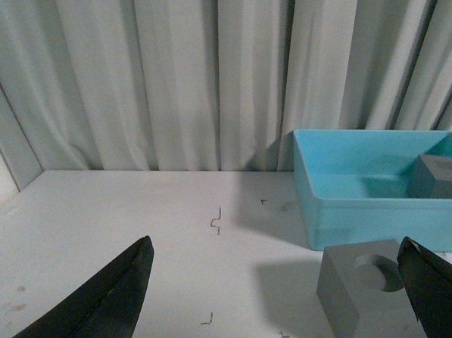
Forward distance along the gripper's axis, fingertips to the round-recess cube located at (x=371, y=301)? about 4.4 in
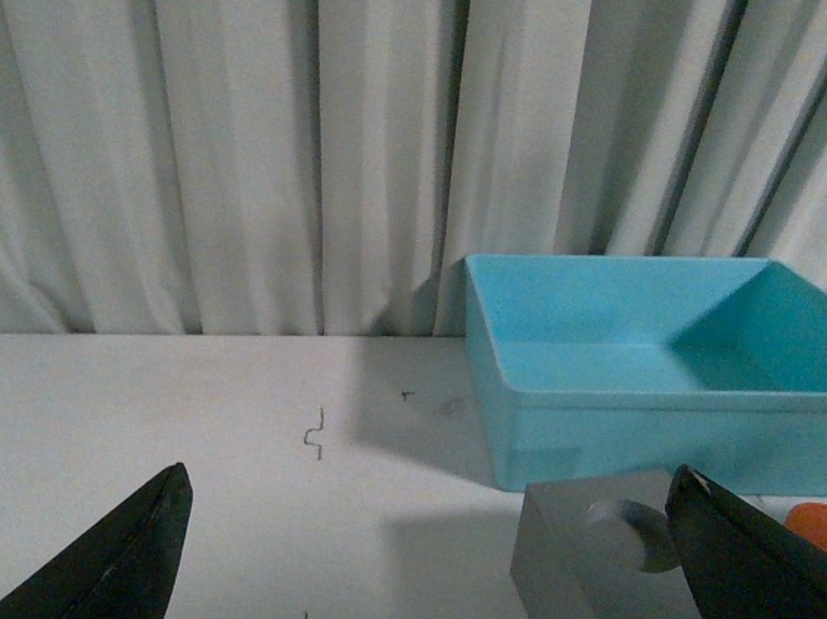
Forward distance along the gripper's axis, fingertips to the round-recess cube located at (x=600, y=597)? about 4.2 in
